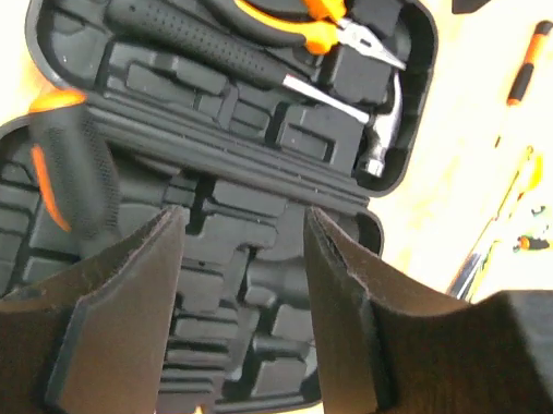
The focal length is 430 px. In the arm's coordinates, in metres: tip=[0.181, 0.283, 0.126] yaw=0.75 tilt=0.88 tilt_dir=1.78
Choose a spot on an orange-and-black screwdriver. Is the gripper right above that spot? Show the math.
Orange-and-black screwdriver: pixel (75, 170)
Where the gripper would land: (153, 174)
Error right in the picture ≈ -0.043 m
Error up in the picture ≈ 0.009 m
Picture right, in the arm's axes = (cos(yaw), sin(yaw)) = (cos(0.75), sin(0.75)) = (0.732, 0.682)
Picture up, in the arm's axes = (-sin(yaw), cos(yaw)) = (-0.682, 0.732)
Move = error right · picture right + error up · picture up = -0.043 · (0.732, 0.682) + 0.009 · (-0.682, 0.732) = (-0.038, -0.023) m
Target = tip + move = (0.181, 0.283) + (-0.038, -0.023) = (0.143, 0.260) m
Length of the move = √((-0.038)² + (-0.023)²) = 0.044 m
Lined up (within 0.02 m)? 0.044 ≥ 0.02, so no
